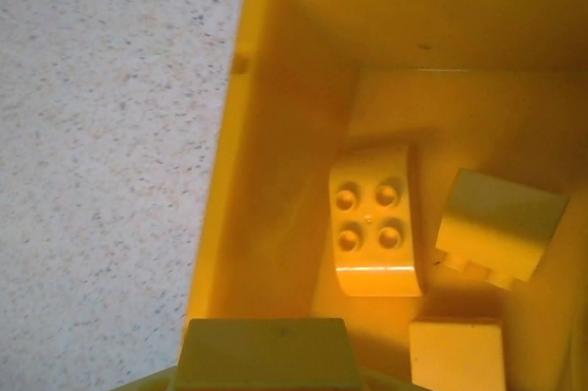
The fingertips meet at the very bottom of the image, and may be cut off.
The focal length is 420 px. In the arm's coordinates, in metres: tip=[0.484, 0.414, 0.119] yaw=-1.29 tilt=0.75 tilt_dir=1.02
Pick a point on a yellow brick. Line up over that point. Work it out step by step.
Yellow brick: at (271, 357)
Going straight down, the gripper lands at: (267, 387)
Offset right in the picture ≈ 0.010 m
Offset up in the picture ≈ 0.011 m
Picture right, in the arm's axes = (cos(yaw), sin(yaw)) = (cos(-1.29), sin(-1.29)) = (0.277, -0.961)
Picture up, in the arm's axes = (-sin(yaw), cos(yaw)) = (0.961, 0.277)
Move = offset right · picture right + offset up · picture up = 0.010 · (0.277, -0.961) + 0.011 · (0.961, 0.277) = (0.013, -0.007) m
Target = tip + move = (0.484, 0.414) + (0.013, -0.007) = (0.497, 0.407) m
Length of the move = √(0.013² + (-0.007)²) = 0.015 m
Lined up before the move (within 0.02 m)? 0.015 < 0.02, so yes
